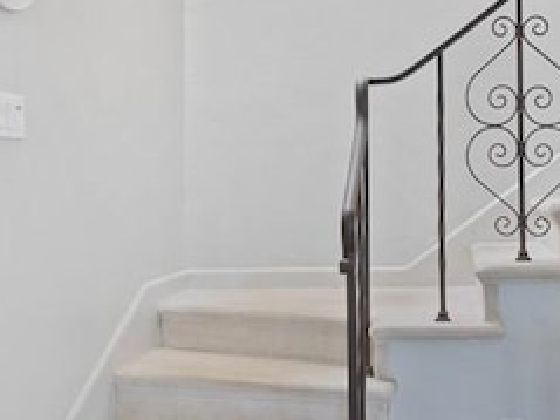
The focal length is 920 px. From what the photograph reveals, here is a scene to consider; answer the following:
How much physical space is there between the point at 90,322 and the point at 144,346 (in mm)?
490

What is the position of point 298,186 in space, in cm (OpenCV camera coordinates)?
(9, -11, 420)

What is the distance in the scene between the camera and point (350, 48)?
413 cm

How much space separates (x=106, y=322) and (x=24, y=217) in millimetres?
715

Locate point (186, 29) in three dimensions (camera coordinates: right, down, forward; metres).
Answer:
(-0.41, -0.81, 4.25)

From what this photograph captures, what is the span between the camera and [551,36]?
3.93m

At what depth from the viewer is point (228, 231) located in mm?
4251

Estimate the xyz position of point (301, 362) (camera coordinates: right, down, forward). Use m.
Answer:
(0.08, 0.54, 3.40)

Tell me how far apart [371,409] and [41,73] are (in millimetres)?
1422

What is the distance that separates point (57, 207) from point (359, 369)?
1028 millimetres

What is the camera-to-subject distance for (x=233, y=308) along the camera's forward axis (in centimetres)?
364

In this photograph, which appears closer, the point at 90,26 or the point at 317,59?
the point at 90,26

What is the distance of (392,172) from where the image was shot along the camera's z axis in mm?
4111

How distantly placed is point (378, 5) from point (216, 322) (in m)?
1.56

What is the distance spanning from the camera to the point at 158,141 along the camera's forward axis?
12.9 ft

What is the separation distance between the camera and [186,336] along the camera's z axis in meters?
3.71

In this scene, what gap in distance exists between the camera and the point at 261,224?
4.23 meters

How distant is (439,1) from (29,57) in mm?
1960

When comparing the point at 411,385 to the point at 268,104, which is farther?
the point at 268,104

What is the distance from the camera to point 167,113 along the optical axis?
13.3ft
